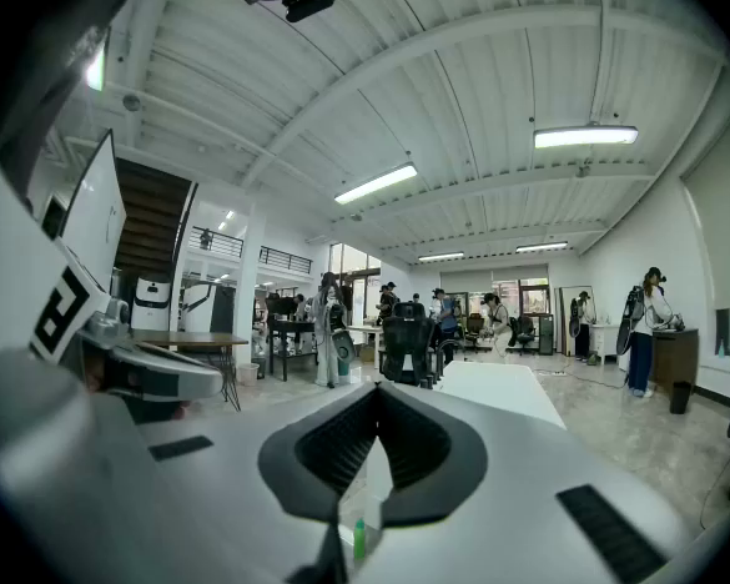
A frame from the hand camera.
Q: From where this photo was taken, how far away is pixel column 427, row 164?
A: I'd estimate 209.3 cm.
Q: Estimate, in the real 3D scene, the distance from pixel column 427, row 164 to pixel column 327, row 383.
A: Around 333.4 cm, point to point.
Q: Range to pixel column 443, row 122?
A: Its depth is about 145.1 cm.
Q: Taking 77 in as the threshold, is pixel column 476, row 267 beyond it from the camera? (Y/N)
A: Y.
